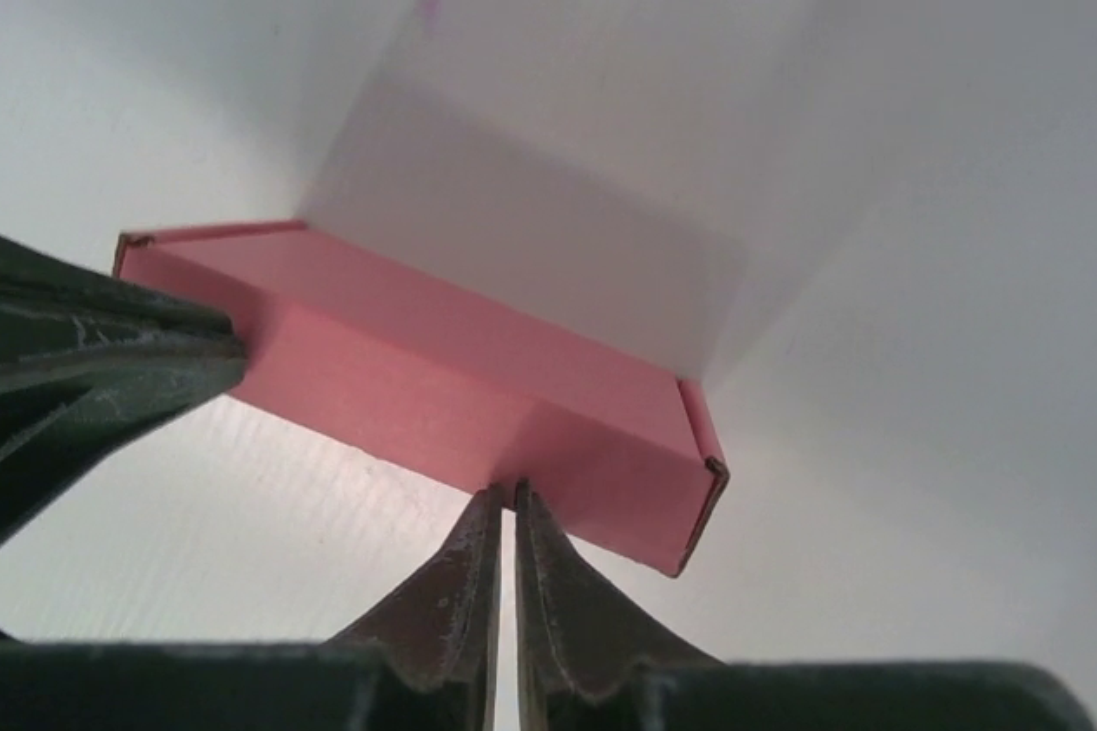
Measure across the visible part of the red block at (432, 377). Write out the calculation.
Actual span: about 12.4 cm
Edges: (118, 250), (719, 493)
Span in pixels = sqrt((719 - 118)^2 + (493 - 250)^2) = 648 px
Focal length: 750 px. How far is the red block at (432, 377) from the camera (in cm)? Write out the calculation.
Distance = focal length * actual span / span in pixels = 750 * 12.4 / 648 = 14.4 cm
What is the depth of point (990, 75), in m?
0.189
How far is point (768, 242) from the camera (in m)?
0.206
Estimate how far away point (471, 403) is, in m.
0.143
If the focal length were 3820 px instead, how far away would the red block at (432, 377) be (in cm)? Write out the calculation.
Distance = focal length * actual span / span in pixels = 3820 * 12.4 / 648 = 73.1 cm
